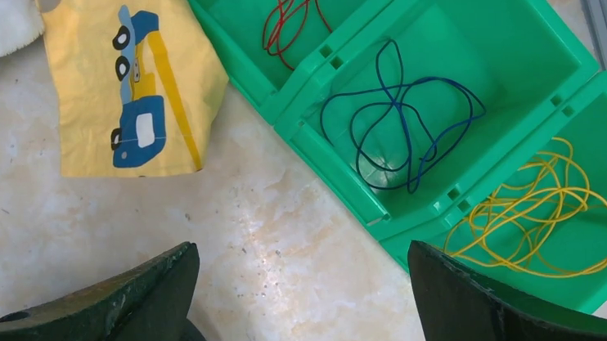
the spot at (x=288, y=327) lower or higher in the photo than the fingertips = lower
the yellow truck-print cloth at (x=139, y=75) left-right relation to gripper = left
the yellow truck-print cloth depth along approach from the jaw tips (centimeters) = 14.4
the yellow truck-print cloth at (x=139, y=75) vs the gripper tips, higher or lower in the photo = higher
